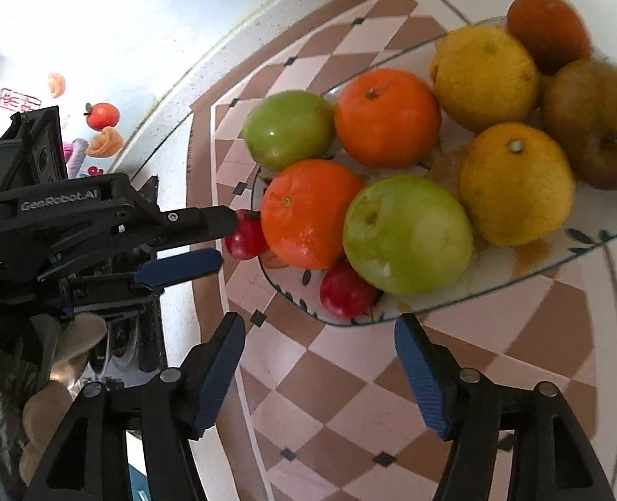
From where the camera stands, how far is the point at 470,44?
3.65 inches

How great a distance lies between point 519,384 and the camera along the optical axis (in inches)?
4.53

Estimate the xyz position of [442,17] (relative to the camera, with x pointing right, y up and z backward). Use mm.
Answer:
(110, 195, -162)

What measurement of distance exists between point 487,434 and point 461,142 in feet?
0.504

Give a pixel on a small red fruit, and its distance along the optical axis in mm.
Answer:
[346,291], 144 mm

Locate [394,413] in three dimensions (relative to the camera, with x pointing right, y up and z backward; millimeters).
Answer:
(52, -102, -154)

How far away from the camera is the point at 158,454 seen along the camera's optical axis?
45 mm

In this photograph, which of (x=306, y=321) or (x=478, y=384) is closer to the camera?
(x=478, y=384)

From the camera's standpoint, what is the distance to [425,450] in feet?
0.450

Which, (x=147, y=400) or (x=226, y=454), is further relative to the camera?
(x=226, y=454)

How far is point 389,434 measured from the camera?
152 millimetres

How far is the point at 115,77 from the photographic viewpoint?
258 millimetres

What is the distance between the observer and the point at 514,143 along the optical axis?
80 millimetres

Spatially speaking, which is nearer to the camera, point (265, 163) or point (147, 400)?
point (147, 400)

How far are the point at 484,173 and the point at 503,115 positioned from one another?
40 mm

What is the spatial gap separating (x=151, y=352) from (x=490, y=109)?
1.338 feet

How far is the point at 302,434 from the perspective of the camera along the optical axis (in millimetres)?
187

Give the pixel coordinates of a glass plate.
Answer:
(600,237)

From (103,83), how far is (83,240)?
12.58 inches

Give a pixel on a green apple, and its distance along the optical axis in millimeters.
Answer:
[407, 234], 105 millimeters
